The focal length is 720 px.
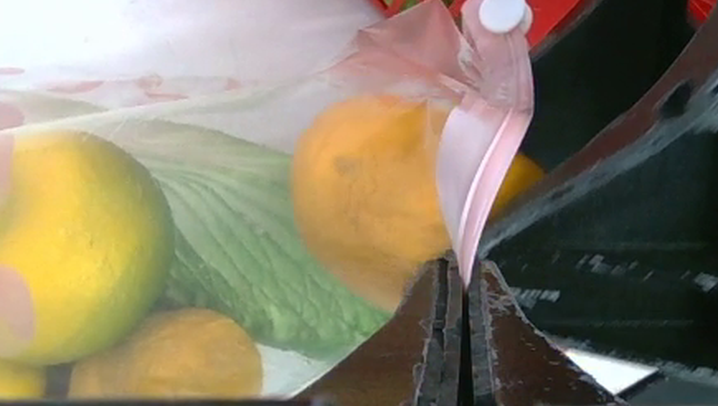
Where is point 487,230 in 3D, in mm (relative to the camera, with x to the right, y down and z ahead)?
(29, 6, 156)

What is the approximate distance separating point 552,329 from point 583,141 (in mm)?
62

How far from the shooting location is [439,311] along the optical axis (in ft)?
0.36

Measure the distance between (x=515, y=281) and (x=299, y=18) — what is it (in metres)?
0.31

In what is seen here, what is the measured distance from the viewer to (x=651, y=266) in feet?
0.49

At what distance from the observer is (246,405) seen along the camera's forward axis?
0.04 metres

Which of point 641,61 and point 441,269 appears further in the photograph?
point 641,61

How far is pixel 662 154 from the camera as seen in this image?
13.6 centimetres

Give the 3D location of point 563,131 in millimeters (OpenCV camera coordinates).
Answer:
(58, -20, 198)

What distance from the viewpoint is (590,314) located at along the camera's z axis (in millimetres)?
160

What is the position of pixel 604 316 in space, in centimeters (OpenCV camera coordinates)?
(5.7, 2.6, 15.9)

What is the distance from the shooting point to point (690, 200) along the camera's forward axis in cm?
14.1

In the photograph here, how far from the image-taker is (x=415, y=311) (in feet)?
0.36

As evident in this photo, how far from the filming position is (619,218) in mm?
147

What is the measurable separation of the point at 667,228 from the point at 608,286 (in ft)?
0.06

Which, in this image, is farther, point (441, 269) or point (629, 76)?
point (629, 76)

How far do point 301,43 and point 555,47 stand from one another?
0.858ft

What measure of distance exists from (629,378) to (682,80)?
35.8 centimetres

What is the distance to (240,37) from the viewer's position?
1.385 feet

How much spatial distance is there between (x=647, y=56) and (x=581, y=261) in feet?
0.22
